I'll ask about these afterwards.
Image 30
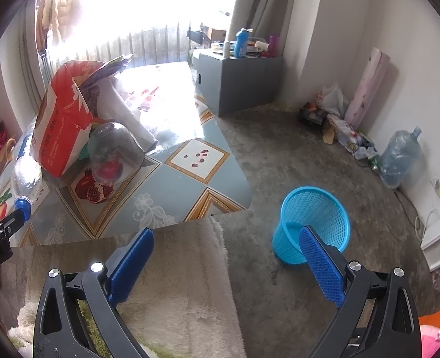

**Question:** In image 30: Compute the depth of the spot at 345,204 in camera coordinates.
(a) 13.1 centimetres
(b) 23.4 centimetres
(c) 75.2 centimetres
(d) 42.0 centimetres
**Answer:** (c) 75.2 centimetres

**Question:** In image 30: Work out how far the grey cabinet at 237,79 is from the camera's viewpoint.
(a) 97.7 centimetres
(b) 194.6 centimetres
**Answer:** (a) 97.7 centimetres

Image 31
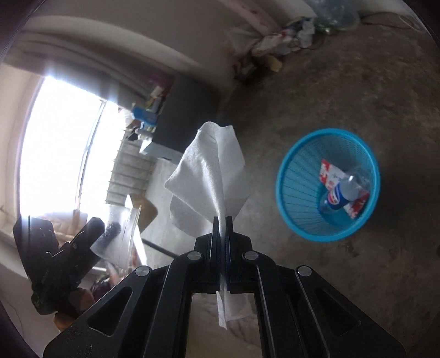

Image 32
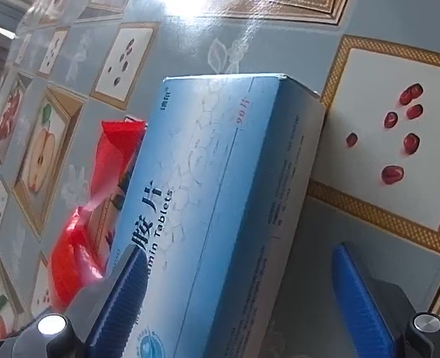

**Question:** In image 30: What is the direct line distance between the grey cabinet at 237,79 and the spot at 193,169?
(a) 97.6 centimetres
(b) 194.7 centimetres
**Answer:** (a) 97.6 centimetres

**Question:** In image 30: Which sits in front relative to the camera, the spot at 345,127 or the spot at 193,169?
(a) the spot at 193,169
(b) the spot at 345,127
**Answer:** (a) the spot at 193,169

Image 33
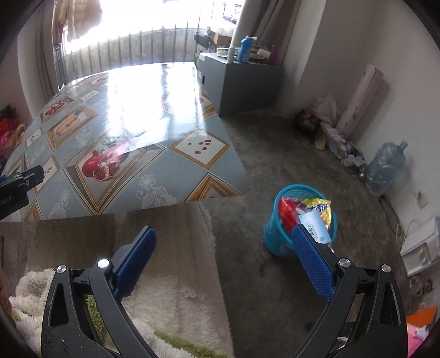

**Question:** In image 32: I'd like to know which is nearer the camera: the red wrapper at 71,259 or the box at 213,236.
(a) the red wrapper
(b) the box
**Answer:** (b) the box

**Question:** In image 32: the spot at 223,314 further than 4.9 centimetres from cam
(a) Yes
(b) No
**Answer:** (a) Yes

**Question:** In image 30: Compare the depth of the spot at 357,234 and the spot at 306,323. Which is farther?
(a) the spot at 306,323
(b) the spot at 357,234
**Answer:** (b) the spot at 357,234

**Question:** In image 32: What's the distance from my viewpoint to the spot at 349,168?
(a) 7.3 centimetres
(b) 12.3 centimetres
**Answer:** (b) 12.3 centimetres

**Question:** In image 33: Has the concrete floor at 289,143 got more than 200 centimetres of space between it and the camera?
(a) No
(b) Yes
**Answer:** (a) No

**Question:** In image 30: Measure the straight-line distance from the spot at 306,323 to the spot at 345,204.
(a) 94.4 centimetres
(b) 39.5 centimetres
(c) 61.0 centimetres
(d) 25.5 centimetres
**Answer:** (c) 61.0 centimetres

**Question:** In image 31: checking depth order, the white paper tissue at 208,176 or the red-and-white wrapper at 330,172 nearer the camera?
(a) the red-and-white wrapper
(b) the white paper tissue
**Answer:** (b) the white paper tissue

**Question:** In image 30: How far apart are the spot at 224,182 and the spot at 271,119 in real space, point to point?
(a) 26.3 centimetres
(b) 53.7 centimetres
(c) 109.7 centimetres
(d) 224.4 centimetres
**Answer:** (c) 109.7 centimetres

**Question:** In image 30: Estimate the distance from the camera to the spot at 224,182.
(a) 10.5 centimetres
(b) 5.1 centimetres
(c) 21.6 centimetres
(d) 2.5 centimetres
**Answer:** (c) 21.6 centimetres

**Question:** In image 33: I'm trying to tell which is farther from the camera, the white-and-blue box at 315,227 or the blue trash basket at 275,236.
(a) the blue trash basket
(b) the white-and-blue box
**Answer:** (a) the blue trash basket

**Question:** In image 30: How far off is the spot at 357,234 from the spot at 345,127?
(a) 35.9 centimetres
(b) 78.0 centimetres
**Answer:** (b) 78.0 centimetres

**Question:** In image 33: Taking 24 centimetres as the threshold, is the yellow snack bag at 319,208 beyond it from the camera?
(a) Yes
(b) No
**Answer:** (a) Yes

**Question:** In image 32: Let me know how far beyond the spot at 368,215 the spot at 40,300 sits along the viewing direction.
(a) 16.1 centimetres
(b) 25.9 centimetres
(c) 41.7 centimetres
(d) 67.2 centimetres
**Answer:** (a) 16.1 centimetres

